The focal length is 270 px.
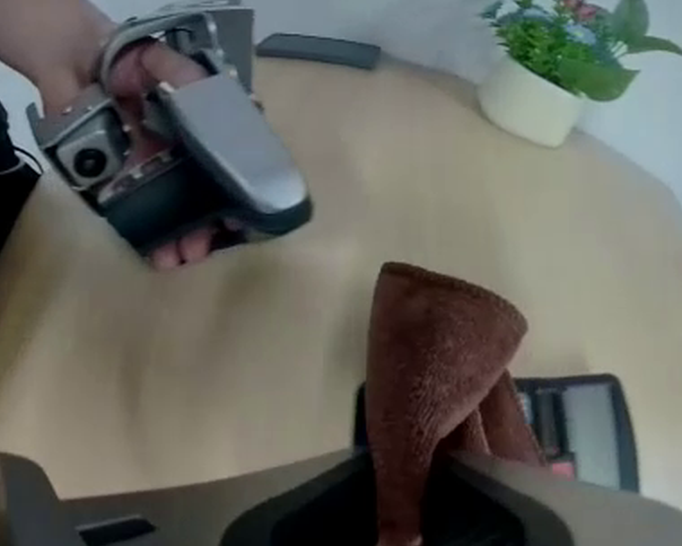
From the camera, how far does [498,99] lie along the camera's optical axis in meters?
0.27

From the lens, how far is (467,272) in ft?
0.58

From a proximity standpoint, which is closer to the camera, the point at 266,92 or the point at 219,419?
the point at 219,419

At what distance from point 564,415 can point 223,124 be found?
20.8 cm

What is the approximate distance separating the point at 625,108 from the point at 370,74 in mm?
450

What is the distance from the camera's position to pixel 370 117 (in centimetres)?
26.2

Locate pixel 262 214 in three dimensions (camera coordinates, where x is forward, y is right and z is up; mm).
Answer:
(111, -31, 23)

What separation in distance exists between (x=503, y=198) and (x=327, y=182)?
6.24 inches

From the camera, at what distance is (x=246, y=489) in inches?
2.55

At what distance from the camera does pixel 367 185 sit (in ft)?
0.70

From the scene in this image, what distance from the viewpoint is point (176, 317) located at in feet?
0.52

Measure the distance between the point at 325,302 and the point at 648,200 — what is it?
0.56 m

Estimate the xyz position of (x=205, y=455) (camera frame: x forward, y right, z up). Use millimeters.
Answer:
(121, -75, -90)

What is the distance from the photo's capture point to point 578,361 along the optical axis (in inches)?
5.64

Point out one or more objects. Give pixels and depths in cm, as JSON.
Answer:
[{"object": "calculator", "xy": [598, 428], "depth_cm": 8.4}, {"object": "brown cloth", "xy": [437, 370], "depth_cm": 9.3}]

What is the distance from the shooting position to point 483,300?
0.316 ft

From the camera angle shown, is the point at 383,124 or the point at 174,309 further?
the point at 383,124

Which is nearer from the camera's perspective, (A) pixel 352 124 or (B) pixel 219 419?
(B) pixel 219 419
